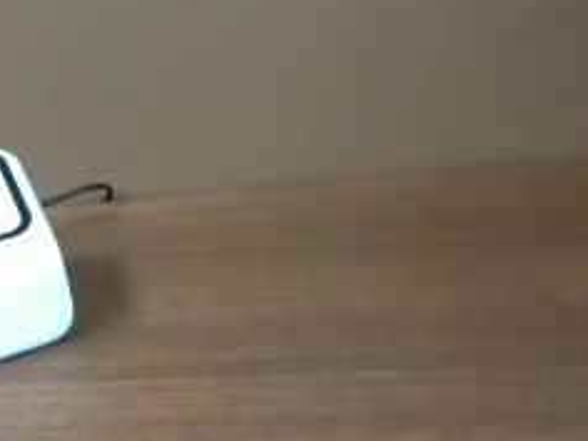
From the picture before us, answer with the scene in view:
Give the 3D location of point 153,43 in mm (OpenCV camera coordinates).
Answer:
(-101, -126, 570)

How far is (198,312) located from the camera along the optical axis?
0.475 metres

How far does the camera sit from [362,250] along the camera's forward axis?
530 mm

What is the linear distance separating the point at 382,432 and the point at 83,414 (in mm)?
144

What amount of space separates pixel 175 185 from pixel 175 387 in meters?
0.240

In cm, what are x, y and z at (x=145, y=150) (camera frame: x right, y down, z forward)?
(-11.3, -5.3, 60.7)

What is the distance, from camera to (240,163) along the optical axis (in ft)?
2.025

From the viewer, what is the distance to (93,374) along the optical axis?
0.424 metres

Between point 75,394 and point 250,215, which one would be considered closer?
point 75,394

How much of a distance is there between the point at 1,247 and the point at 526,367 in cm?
27.9

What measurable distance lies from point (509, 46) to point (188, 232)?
25.4 cm

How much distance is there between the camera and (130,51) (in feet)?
1.875

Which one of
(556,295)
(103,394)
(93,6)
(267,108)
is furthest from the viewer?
(267,108)

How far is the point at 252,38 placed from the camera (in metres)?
0.576

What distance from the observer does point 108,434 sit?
0.380 meters

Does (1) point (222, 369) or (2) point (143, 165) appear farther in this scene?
(2) point (143, 165)

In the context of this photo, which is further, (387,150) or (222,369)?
(387,150)

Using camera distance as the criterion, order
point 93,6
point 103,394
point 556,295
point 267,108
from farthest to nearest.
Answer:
point 267,108 > point 93,6 > point 556,295 > point 103,394

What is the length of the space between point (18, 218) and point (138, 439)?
0.529 ft

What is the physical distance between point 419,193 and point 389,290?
134 mm

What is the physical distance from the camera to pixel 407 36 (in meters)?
0.584

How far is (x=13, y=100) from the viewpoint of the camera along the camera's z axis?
0.580m

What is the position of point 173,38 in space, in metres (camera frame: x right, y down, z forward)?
(-0.086, -0.129, 0.570)
